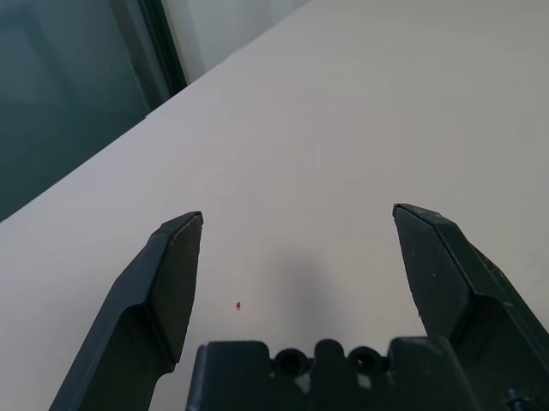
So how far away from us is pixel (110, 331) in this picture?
Looks like 7.2 centimetres.

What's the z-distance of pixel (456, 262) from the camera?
8.5 centimetres from the camera.

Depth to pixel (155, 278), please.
That's 8.5 centimetres.

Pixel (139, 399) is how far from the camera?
Approximately 7.9 centimetres.

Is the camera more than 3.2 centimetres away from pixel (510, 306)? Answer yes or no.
yes

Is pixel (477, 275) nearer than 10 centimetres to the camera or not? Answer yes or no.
yes

